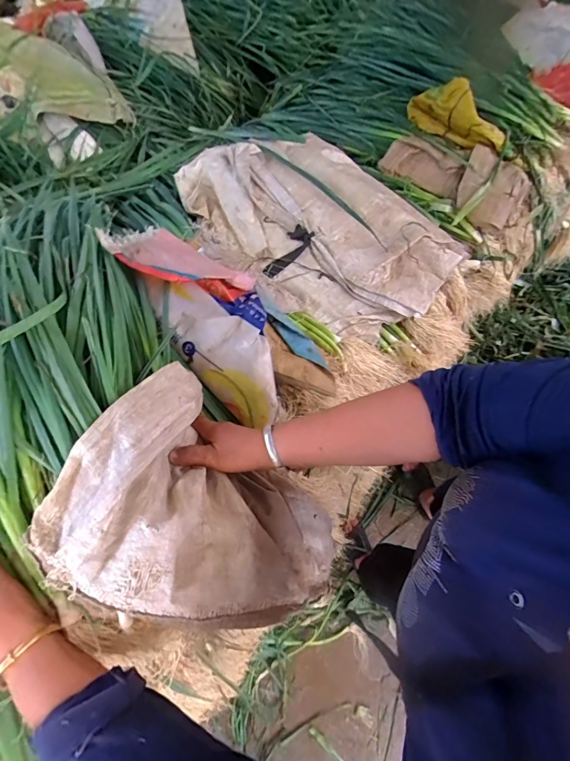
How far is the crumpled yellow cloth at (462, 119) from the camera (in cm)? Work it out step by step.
Endpoints: (450, 81), (498, 152)
Actual size ≈ 18.8 cm
Apparent size = √((498 - 450)² + (152 - 81)²) = 86 px
Focal length ≈ 370 px
Depth = focal length · actual size / apparent size = 370 · 18.8 / 86 = 80.9 cm
